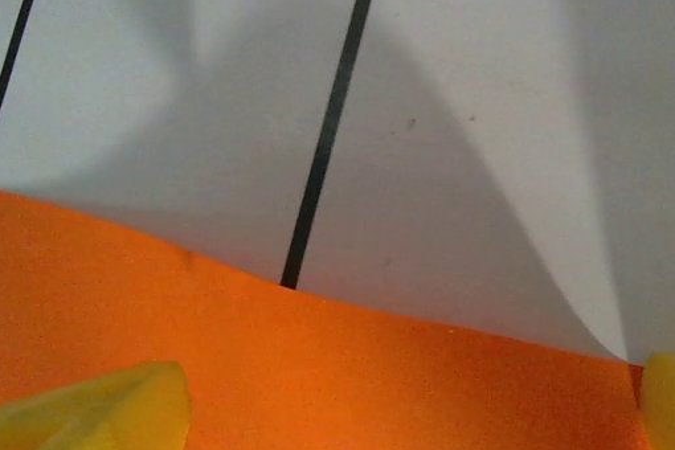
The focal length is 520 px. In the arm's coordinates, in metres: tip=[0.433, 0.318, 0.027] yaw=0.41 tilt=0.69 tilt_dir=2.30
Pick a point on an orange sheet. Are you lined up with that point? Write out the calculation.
Orange sheet: pixel (330, 403)
Where the gripper would land if lowered vertically: (424, 377)
Error right in the picture ≈ -0.020 m
Error up in the picture ≈ -0.006 m
Picture right, in the arm's axes = (cos(yaw), sin(yaw)) = (cos(0.41), sin(0.41)) = (0.917, 0.399)
Picture up, in the arm's axes = (-sin(yaw), cos(yaw)) = (-0.399, 0.917)
Move = error right × picture right + error up × picture up = -0.020 × (0.917, 0.399) + (-0.006) × (-0.399, 0.917) = (-0.016, -0.013) m
Target = tip + move = (0.433, 0.318) + (-0.016, -0.013) = (0.417, 0.305) m
Distance to move = √((-0.016)² + (-0.013)²) = 0.021 m
Lined up (within 0.02 m)? 0.021 ≥ 0.02, so no
